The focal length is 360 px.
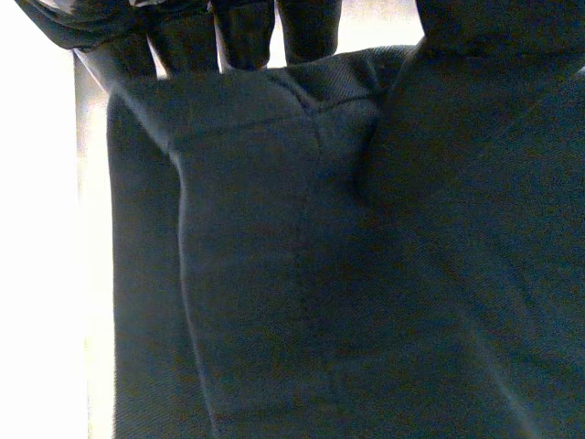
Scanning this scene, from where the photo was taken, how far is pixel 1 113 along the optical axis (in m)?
0.613

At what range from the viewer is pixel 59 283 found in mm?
697

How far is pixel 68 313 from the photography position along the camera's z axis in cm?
70.2

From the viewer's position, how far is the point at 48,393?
24.69 inches

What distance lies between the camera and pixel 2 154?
607 mm

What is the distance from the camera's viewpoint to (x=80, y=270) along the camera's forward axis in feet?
2.471

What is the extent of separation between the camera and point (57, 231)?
28.04 inches
